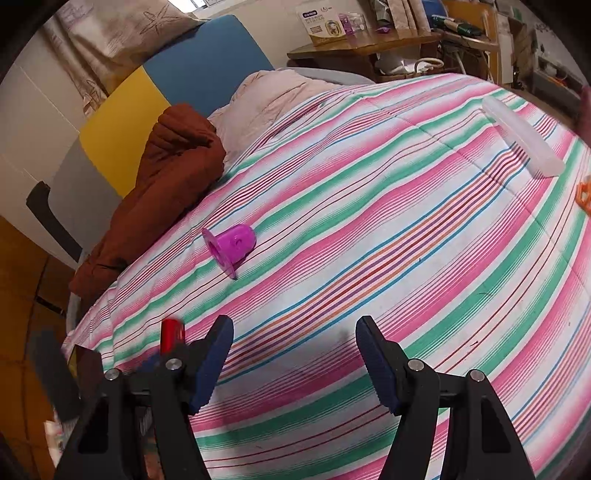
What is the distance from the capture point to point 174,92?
538 millimetres

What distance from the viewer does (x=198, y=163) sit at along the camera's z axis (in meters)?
0.270

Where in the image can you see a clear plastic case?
(523, 142)

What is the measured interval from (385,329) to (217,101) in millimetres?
832

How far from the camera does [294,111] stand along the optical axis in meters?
0.341

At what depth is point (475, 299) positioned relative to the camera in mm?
124

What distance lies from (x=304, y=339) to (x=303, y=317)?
18 mm

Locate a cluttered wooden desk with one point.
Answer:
[369,48]

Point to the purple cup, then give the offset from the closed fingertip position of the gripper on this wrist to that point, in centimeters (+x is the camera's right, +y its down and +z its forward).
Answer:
(231, 246), offset (-5.9, -4.8, 7.8)

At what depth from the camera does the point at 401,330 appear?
0.461 ft

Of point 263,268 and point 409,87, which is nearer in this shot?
point 263,268

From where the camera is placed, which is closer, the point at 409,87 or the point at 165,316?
the point at 165,316

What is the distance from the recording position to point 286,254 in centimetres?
21.2

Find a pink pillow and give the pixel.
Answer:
(281, 92)

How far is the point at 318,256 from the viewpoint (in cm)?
19.7

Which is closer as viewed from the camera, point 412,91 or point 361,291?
point 361,291

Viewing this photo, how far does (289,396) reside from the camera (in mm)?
147

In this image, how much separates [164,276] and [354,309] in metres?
0.248

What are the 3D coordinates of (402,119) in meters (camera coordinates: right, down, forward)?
(0.146, -0.187, 0.238)

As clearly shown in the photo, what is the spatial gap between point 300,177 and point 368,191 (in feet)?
0.279

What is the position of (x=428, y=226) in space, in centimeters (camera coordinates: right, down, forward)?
(11.3, -2.6, 16.7)
